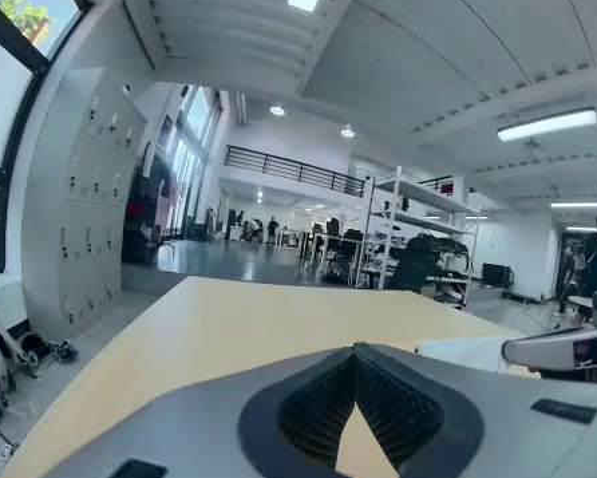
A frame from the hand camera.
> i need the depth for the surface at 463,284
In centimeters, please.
254.6
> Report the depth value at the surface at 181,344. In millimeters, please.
305
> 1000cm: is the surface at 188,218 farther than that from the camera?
no
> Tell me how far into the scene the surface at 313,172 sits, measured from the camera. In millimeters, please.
4363
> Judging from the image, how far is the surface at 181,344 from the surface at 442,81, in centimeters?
270.2
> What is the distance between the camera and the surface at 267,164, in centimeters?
431.7
